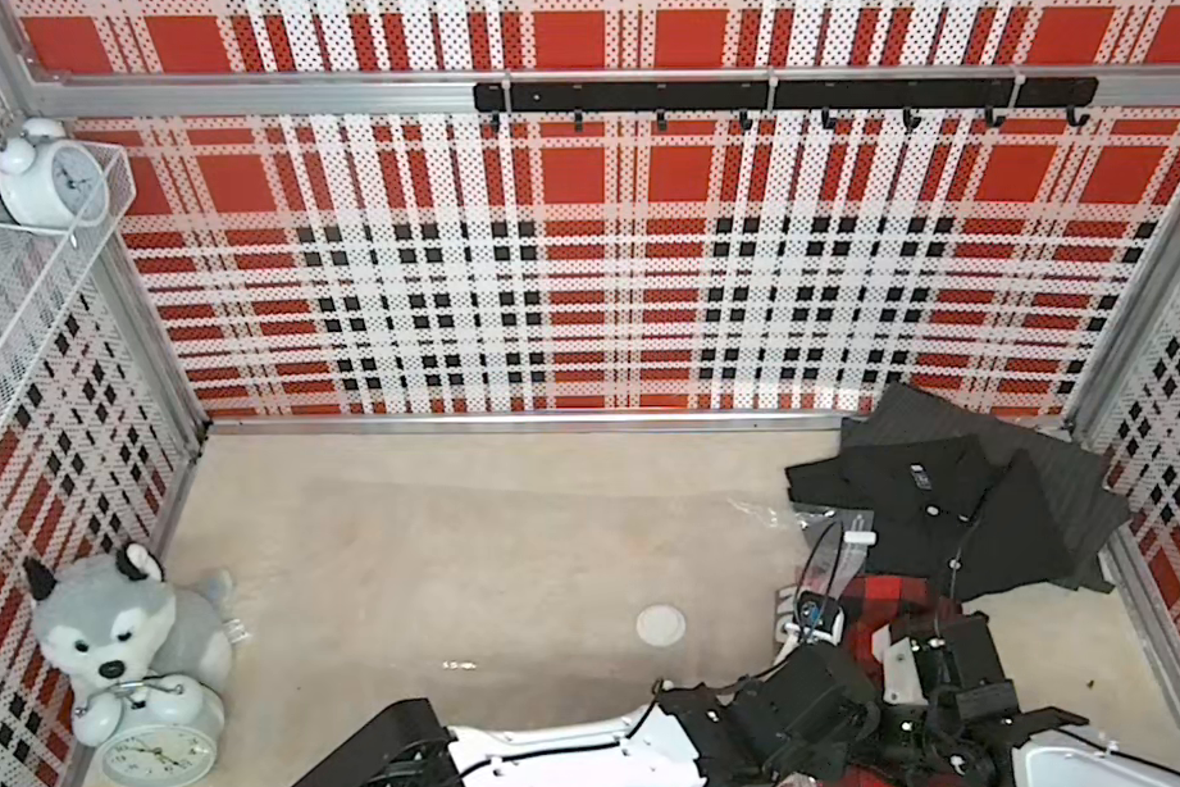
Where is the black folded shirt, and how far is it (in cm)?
(964, 500), 111.2 cm
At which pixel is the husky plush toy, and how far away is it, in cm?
(114, 619), 82.4 cm
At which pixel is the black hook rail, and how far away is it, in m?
(992, 95), 0.899 m
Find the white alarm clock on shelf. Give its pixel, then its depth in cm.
(50, 178), 81.0 cm
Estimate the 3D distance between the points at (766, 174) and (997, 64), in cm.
24.2
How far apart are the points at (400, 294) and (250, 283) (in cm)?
17.5
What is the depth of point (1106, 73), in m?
0.914
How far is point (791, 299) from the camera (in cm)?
116.8
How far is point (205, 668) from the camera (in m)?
0.962
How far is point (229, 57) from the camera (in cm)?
90.3
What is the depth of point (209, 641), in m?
0.969
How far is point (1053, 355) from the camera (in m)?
1.217
